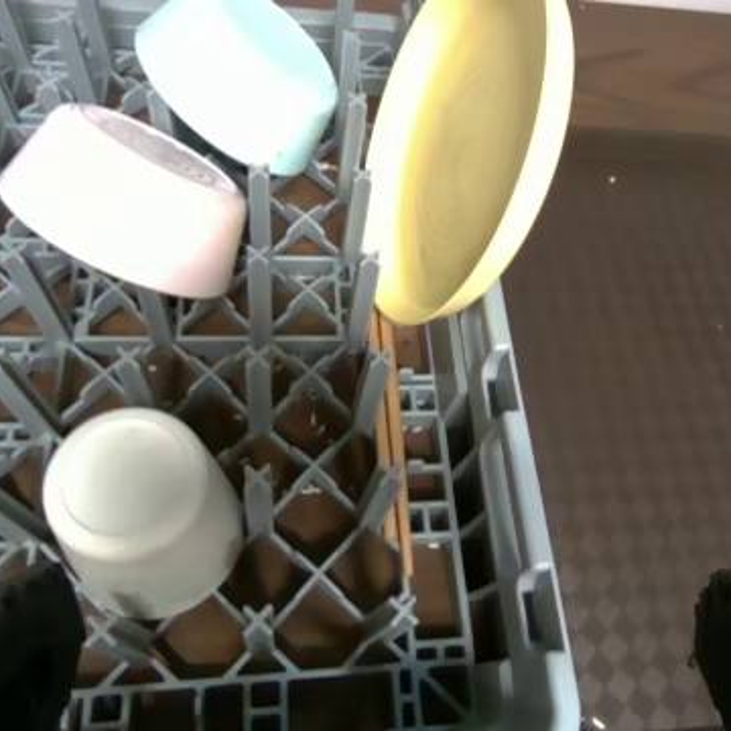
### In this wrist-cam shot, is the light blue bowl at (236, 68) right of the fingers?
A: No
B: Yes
A

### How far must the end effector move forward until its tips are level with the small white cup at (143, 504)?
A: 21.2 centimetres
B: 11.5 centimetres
B

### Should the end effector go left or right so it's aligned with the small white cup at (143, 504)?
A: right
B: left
B

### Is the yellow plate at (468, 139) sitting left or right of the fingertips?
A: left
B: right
B

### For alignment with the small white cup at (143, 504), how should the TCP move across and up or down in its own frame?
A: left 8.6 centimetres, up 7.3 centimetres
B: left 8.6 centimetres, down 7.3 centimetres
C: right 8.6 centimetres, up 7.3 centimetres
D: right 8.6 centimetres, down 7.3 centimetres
B

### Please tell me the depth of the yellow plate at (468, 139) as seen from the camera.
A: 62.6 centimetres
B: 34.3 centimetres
B

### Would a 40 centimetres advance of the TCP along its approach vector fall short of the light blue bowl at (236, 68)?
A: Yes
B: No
B

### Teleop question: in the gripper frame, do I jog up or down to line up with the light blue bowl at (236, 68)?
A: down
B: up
B

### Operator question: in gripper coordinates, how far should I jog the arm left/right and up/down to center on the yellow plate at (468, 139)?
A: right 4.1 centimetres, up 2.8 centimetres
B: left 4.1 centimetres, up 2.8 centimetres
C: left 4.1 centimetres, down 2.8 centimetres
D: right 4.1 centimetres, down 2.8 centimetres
A

